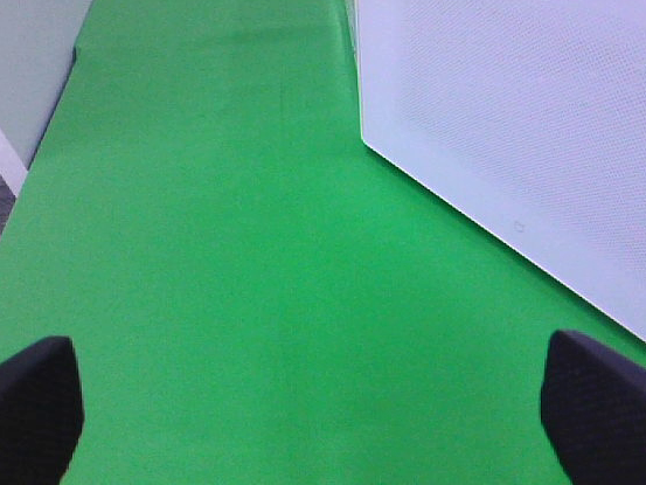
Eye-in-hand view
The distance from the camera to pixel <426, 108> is 40 cm.
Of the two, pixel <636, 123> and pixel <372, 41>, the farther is pixel <372, 41>.
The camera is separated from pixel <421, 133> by 42 cm.
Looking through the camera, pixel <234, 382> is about 37 cm away.
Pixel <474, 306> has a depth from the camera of 40 cm.
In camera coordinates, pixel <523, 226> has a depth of 39 cm.
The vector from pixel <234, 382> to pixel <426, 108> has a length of 23 cm.
